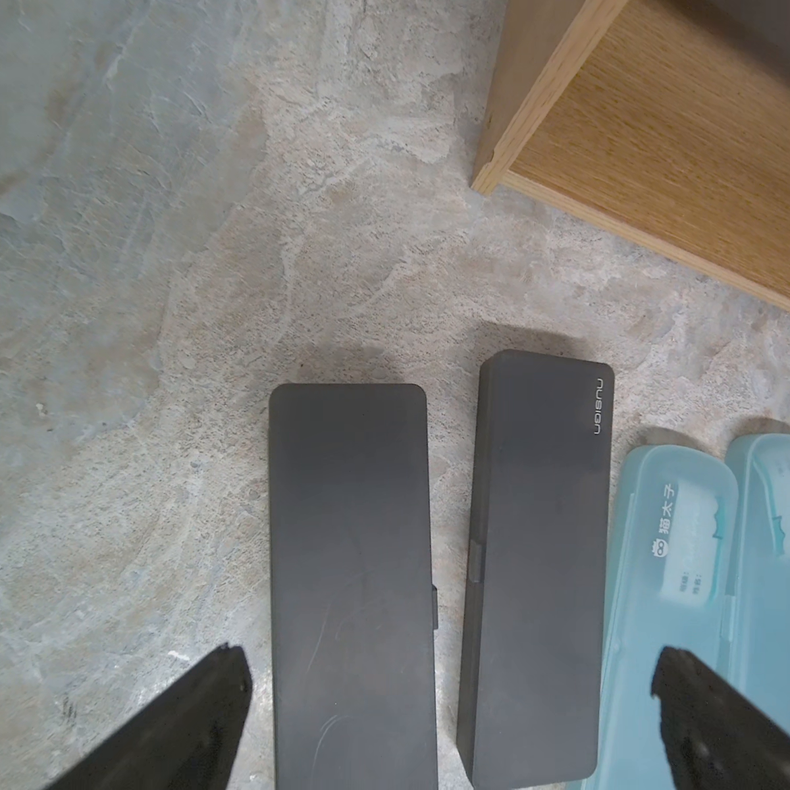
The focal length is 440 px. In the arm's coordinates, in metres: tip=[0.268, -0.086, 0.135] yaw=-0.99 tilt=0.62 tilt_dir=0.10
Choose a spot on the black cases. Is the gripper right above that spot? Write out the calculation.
Black cases: at (352, 548)
Going straight down, the gripper lands at: (381, 553)
Error right in the image: about -0.011 m
Error up in the image: about 0.003 m
Image right, in the arm's axes = (cos(yaw), sin(yaw)) = (cos(-0.99), sin(-0.99)) = (0.549, -0.836)
Image up, in the arm's axes = (-sin(yaw), cos(yaw)) = (0.836, 0.549)
Move = error right * image right + error up * image up = -0.011 * (0.549, -0.836) + 0.003 * (0.836, 0.549) = (-0.004, 0.011) m
New position = tip + move = (0.268, -0.086) + (-0.004, 0.011) = (0.264, -0.075) m
Distance to move = sqrt((-0.004)^2 + 0.011^2) = 0.012 m
Lined up (within 0.02 m)? 0.012 < 0.02, so yes
